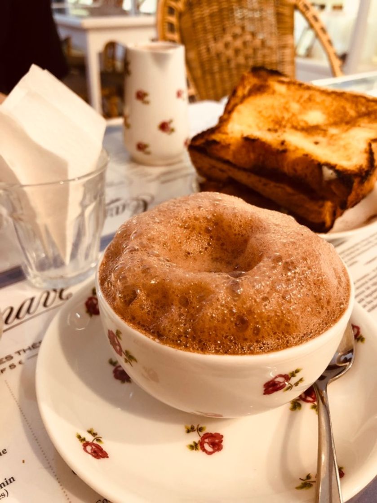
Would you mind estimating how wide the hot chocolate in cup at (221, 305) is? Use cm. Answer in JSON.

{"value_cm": 11}

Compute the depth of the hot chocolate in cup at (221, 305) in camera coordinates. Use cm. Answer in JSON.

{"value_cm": 24}

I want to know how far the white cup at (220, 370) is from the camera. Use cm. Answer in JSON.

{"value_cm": 24}

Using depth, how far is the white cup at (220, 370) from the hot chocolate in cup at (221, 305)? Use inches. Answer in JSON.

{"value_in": 1}

